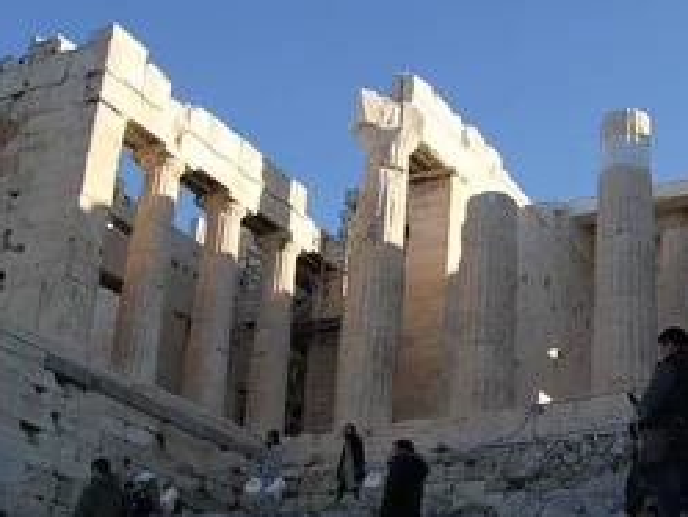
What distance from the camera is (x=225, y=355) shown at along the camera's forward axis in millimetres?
24091

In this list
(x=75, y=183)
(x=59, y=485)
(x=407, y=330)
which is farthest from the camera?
(x=407, y=330)

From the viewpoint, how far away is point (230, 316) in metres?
24.5

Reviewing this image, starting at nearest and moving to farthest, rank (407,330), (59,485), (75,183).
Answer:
(59,485) → (75,183) → (407,330)

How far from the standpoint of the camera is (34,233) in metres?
21.3

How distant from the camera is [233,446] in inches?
801

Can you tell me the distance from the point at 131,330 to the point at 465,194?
769 cm

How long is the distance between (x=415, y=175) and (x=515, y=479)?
12.1 metres

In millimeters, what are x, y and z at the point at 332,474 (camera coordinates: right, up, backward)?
(-149, -3072, -18250)

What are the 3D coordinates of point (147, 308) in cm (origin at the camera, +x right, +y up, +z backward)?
(-331, -86, -2243)

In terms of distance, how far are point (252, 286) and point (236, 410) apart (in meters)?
3.45

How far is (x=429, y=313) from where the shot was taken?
25662 millimetres

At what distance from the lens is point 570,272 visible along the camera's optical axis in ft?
93.9

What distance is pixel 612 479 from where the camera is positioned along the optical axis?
1352cm

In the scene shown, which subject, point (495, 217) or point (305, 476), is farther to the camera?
point (495, 217)

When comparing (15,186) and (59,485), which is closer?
(59,485)

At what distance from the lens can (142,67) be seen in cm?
2294

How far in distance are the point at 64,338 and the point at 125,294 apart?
269 centimetres

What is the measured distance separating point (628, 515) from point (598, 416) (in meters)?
8.51

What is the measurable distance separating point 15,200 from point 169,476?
234 inches

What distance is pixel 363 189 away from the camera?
23851 millimetres

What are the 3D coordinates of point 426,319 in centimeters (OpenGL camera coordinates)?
(167, -122, -2566)

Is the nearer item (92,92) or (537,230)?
(92,92)
